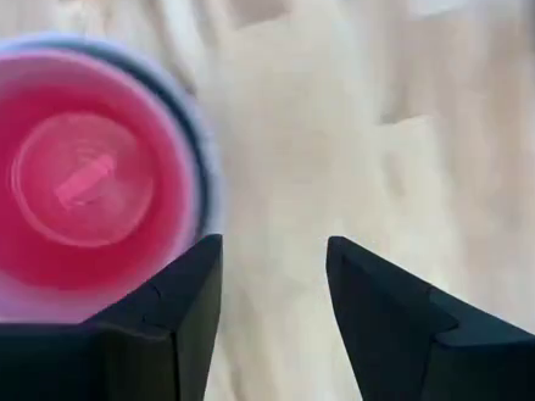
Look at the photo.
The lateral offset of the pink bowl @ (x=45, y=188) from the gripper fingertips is 5in left.
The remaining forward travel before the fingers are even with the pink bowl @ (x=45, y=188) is 6in.
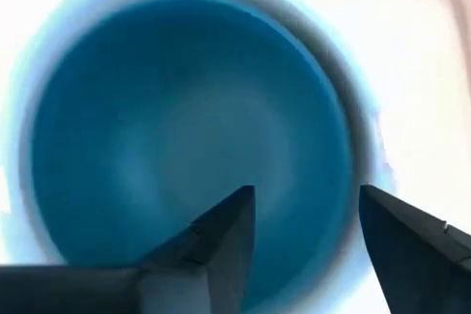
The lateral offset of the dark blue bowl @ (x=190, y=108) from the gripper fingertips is 3in left.
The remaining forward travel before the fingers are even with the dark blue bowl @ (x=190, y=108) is 4in.
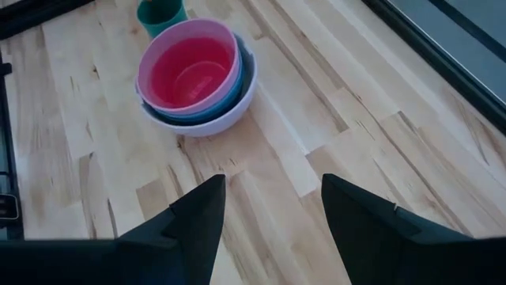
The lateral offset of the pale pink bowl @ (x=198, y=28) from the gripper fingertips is 4in left.
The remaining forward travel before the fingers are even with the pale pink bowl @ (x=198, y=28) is 13in.
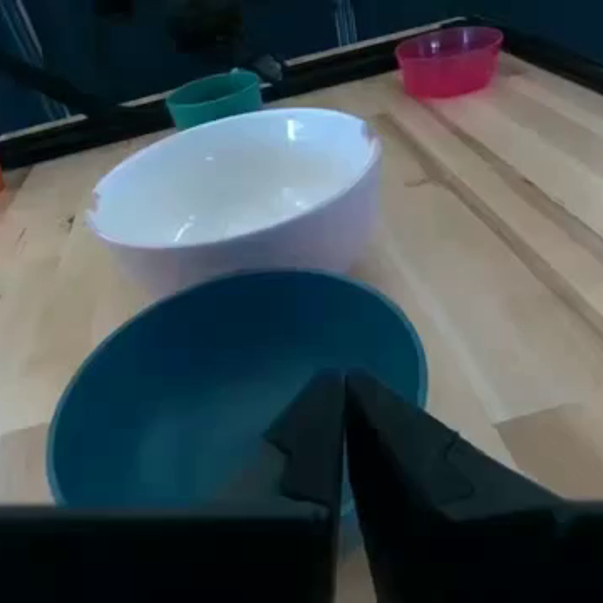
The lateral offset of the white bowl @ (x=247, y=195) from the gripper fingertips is 2in left.
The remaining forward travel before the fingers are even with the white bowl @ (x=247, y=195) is 12in.
